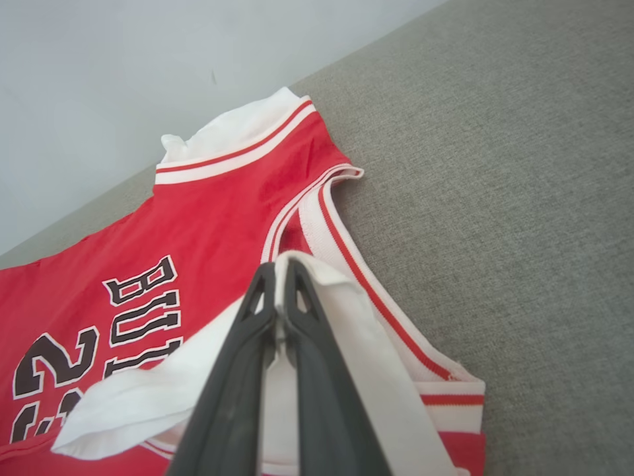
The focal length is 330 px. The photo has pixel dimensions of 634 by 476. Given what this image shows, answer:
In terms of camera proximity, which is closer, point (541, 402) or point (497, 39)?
point (541, 402)

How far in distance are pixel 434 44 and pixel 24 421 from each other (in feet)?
1.302

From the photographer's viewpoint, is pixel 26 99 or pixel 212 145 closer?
pixel 212 145

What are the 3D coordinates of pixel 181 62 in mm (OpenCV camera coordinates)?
(-178, -232, 409)

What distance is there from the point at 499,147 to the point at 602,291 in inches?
3.25

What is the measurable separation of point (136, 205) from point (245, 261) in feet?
0.575

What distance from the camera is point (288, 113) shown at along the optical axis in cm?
22.1

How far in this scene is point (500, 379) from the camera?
0.122 m

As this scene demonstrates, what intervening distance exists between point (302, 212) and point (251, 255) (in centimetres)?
4.1

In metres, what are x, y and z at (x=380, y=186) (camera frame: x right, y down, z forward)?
(0.036, -0.029, 0.188)

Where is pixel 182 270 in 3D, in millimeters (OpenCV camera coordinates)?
(-87, 21, 203)

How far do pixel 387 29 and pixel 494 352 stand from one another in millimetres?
426

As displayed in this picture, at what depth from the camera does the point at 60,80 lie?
0.398 meters

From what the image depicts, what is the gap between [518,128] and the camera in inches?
6.87

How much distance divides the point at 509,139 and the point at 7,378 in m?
0.375

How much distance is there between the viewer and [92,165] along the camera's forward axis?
500mm

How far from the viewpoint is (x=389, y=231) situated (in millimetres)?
170

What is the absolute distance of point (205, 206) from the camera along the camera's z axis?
22.5cm

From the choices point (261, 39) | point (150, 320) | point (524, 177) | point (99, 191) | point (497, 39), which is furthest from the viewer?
point (99, 191)

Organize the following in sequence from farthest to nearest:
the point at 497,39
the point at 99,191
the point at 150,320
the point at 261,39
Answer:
the point at 99,191 > the point at 261,39 > the point at 497,39 > the point at 150,320

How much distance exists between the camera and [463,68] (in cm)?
21.7

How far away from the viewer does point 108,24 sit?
362 millimetres

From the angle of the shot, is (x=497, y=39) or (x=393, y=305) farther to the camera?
(x=497, y=39)
